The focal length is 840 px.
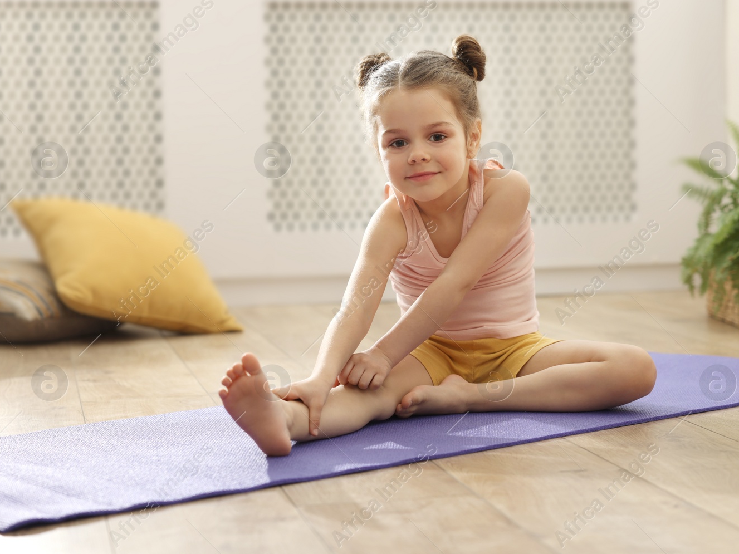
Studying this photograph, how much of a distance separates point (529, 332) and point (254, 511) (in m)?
0.60

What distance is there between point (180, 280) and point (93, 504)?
124cm

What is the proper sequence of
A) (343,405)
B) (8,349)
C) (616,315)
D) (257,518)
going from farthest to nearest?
1. (616,315)
2. (8,349)
3. (343,405)
4. (257,518)

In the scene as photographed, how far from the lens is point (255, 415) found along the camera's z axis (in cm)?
94

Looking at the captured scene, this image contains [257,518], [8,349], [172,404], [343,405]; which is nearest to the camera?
[257,518]

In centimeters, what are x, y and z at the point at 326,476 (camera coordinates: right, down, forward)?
(-5, 22, 92)

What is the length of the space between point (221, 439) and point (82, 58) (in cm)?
171

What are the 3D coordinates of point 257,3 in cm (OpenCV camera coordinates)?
(-33, -81, 248)

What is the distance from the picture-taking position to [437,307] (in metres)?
1.16

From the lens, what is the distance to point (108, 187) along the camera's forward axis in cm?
243

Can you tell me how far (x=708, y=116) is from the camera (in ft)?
8.79

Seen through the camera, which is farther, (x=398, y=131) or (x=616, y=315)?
(x=616, y=315)

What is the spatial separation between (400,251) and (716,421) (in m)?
0.50

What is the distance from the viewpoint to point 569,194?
2694 mm

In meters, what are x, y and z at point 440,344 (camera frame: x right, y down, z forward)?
(0.11, 0.10, 1.29)

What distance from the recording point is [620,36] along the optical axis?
2675mm

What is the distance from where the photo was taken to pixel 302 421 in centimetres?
103

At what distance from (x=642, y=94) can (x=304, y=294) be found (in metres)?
1.26

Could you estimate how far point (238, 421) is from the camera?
0.94m

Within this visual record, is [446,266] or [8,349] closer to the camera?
[446,266]

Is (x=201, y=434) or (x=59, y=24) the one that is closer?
(x=201, y=434)

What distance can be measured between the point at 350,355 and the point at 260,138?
1.51 metres

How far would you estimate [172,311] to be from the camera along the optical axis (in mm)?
2006
